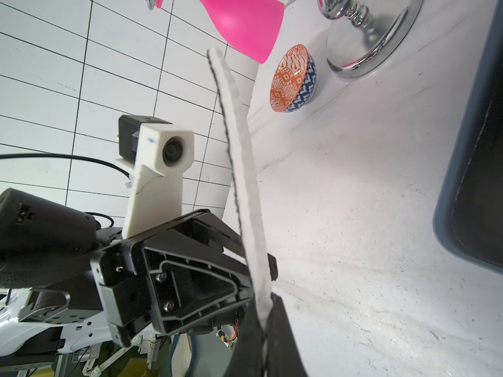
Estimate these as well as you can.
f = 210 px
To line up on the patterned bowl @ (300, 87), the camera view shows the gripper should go up.
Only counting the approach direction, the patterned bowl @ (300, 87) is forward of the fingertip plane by 13.6 inches.
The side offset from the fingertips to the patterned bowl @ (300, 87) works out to 2.3 inches right.
